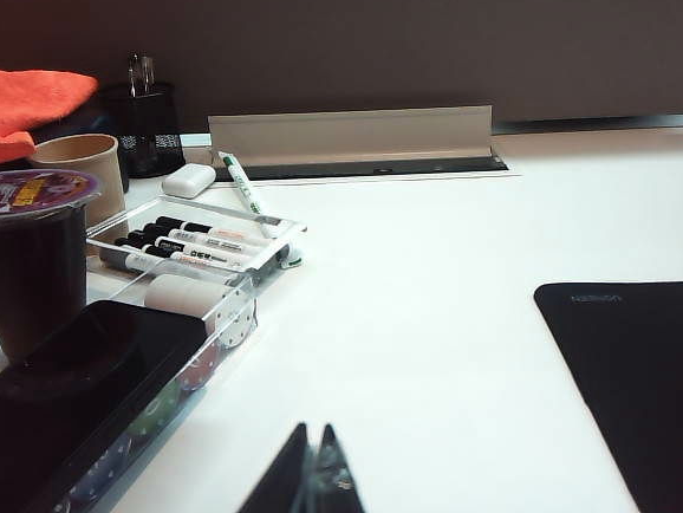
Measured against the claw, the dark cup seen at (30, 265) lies left.
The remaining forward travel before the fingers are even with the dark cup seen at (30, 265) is 19.0 cm.
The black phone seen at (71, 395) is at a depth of 25.1 cm.
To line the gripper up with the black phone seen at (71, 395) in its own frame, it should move 12.8 cm left and 10.9 cm down.
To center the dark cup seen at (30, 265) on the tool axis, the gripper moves 18.1 cm left and 8.5 cm down.
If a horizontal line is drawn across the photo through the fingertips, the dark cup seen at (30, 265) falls above it.
